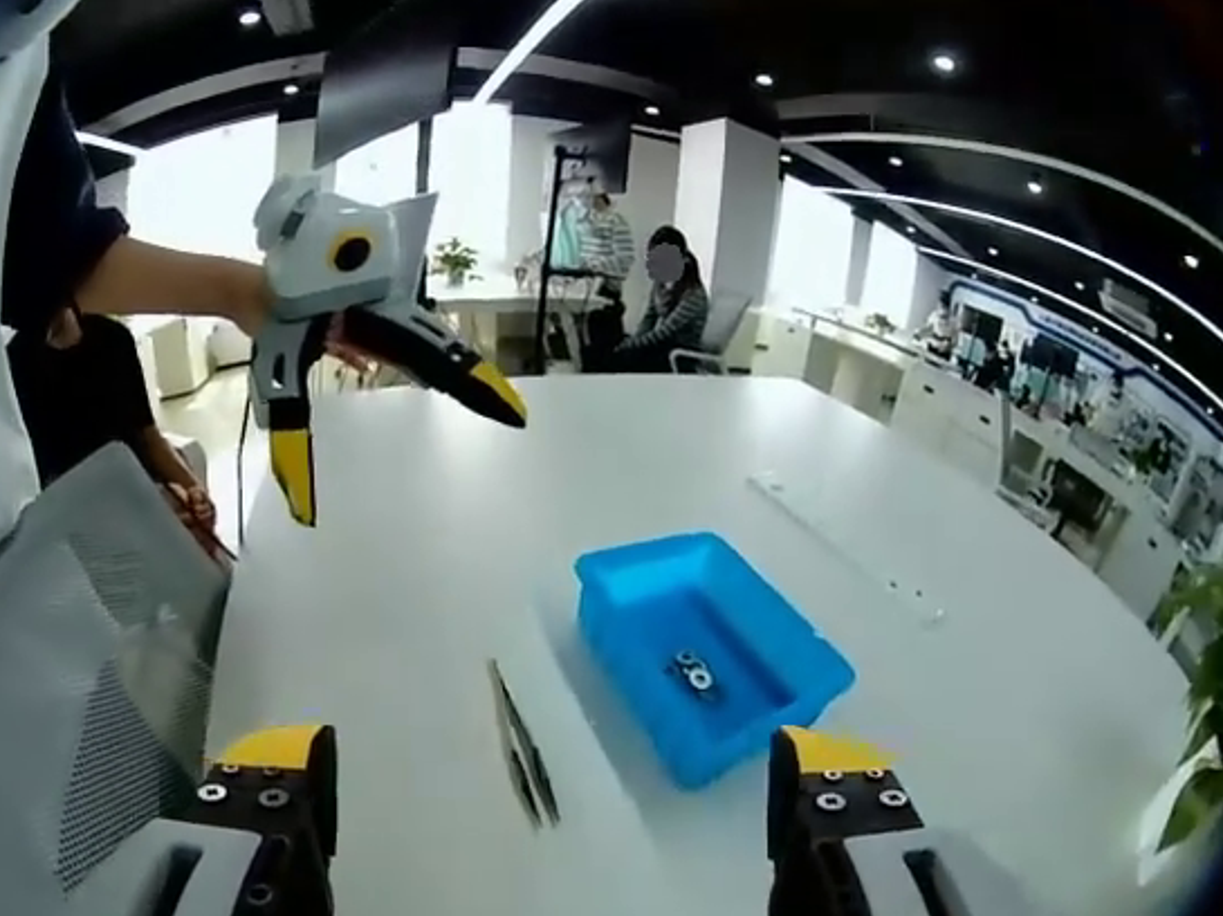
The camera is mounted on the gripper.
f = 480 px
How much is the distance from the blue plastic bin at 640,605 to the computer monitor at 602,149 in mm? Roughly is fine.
~1931 millimetres
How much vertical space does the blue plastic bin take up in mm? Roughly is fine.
~53 millimetres
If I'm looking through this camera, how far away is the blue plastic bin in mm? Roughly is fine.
~353 millimetres
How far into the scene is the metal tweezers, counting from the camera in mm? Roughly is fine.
~234 millimetres
